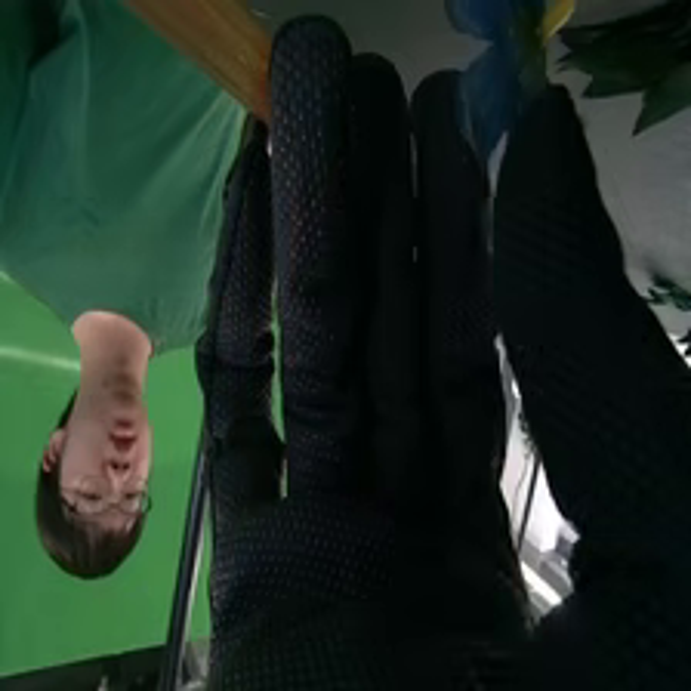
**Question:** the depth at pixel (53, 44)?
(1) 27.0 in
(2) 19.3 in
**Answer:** (2)

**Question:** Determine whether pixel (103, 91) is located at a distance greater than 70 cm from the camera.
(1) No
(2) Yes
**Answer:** (1)

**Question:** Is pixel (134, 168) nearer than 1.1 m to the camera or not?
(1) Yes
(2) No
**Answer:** (1)

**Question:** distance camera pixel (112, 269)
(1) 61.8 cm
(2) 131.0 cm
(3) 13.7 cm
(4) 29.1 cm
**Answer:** (1)

